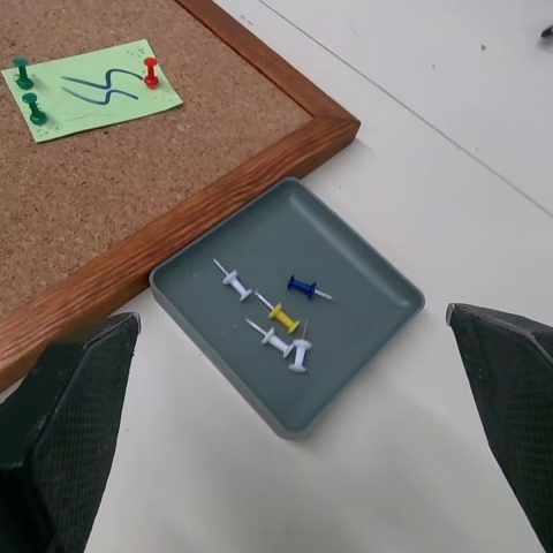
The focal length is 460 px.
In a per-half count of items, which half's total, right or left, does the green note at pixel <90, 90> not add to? right
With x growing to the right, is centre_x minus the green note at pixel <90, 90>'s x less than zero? no
